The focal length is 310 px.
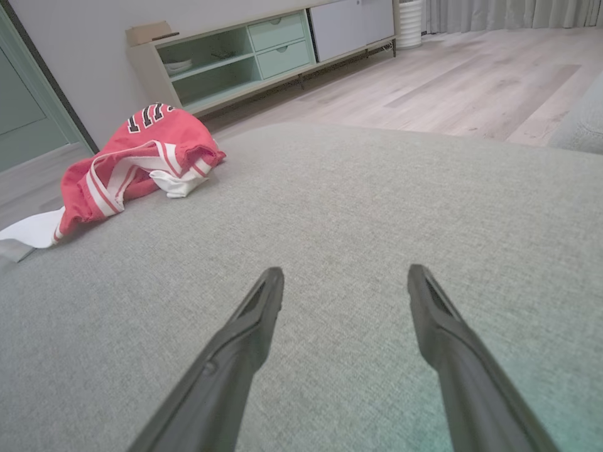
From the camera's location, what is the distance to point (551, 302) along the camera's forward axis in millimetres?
121

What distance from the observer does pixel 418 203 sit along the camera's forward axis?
0.211 m

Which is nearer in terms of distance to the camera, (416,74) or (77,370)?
(77,370)

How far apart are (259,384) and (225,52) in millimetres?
2160

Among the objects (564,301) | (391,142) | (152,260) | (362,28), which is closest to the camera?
(564,301)

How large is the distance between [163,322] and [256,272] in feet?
0.202

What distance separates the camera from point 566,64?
5.260ft

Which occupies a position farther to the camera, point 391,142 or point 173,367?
point 391,142

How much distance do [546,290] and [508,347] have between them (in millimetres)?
38

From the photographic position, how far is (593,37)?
6.624ft

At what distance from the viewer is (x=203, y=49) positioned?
1.884 metres

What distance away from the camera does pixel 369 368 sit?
12.5 cm

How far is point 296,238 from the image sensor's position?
0.712 feet

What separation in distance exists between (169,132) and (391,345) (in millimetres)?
366

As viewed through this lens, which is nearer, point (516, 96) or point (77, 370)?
point (77, 370)

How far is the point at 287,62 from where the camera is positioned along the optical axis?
81.88 inches

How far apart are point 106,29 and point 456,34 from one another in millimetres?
3032

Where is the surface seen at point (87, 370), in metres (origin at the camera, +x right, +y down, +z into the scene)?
(-0.122, 0.083, 0.184)

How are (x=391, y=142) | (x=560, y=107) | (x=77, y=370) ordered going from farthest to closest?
(x=560, y=107), (x=391, y=142), (x=77, y=370)

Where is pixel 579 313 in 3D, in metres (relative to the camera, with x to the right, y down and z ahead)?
(0.117, 0.036, 0.113)

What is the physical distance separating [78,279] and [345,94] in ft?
6.616

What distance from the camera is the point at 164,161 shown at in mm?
335

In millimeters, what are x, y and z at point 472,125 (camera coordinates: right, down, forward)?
(689, -411, 1211)
